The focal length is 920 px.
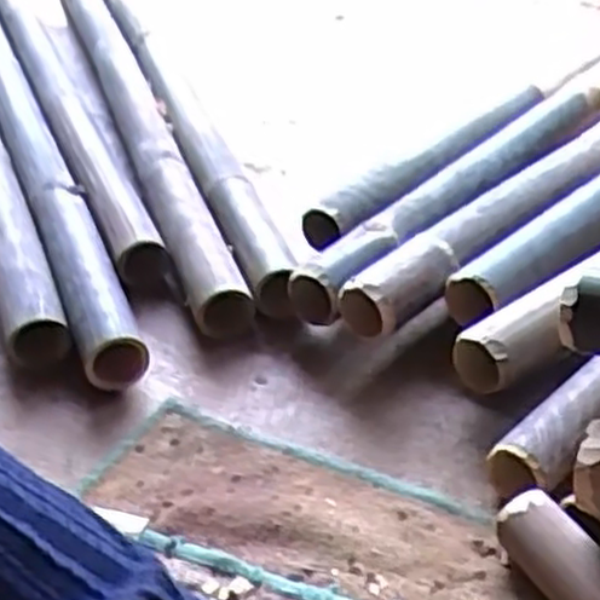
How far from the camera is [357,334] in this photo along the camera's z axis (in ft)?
2.819

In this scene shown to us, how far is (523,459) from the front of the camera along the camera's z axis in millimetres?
711

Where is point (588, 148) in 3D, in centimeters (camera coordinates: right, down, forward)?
(34.1, -18.0, 107.6)

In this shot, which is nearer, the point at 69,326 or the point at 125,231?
the point at 69,326

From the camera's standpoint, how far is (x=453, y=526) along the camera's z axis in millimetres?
720

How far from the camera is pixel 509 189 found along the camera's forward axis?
0.994 m

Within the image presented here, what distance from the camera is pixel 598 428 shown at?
0.620 meters

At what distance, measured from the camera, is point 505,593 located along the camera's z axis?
26.24 inches

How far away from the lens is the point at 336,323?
88.3 centimetres

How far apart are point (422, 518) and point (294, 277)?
10.97 inches

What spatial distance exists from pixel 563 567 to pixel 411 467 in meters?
0.175

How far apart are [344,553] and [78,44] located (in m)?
1.148

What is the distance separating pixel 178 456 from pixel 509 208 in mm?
424

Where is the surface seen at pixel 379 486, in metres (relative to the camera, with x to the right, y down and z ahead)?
(0.066, 0.156, 0.761)

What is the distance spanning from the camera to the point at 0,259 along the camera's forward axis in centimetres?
96.2

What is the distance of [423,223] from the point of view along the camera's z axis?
96.1cm

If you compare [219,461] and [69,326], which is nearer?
[219,461]

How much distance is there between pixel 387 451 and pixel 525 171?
1.314ft

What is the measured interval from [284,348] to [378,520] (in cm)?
24.7

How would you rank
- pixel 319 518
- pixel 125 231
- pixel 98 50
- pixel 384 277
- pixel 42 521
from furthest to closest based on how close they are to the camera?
pixel 98 50 → pixel 125 231 → pixel 384 277 → pixel 319 518 → pixel 42 521

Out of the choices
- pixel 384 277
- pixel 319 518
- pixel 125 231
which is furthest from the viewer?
pixel 125 231

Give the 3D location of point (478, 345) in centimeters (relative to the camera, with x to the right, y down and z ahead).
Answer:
(15.2, 3.9, 77.3)

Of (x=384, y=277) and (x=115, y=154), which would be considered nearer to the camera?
(x=384, y=277)
